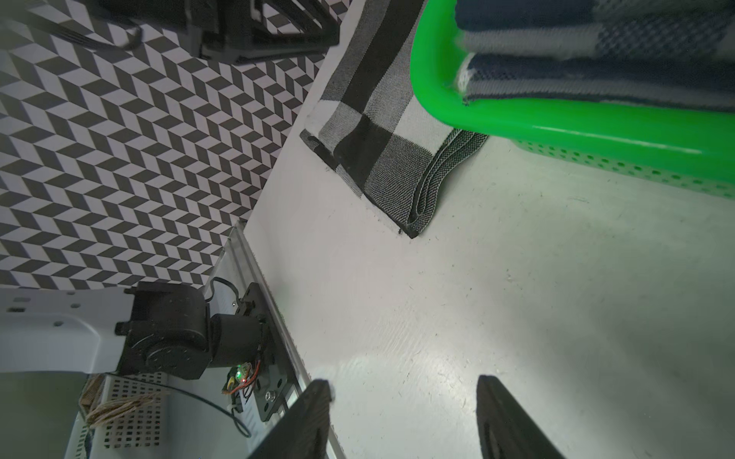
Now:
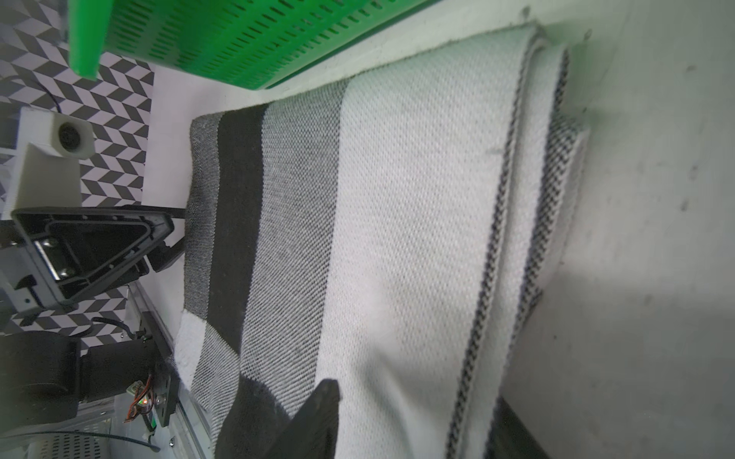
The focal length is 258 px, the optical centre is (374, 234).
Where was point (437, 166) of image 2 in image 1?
out of view
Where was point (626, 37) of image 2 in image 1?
out of view
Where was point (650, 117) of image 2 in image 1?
out of view
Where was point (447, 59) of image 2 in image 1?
out of view
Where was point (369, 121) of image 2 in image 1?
out of view
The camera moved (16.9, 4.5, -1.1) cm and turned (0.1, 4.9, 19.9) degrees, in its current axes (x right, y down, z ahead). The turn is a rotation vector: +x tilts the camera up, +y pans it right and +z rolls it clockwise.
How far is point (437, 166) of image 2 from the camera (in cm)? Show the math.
Same point in image 1: out of view, so can't triangulate
Estimated depth: about 8.3 cm
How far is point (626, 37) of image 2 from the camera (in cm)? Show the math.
Same point in image 1: out of view, so can't triangulate
Estimated depth: about 7.9 cm
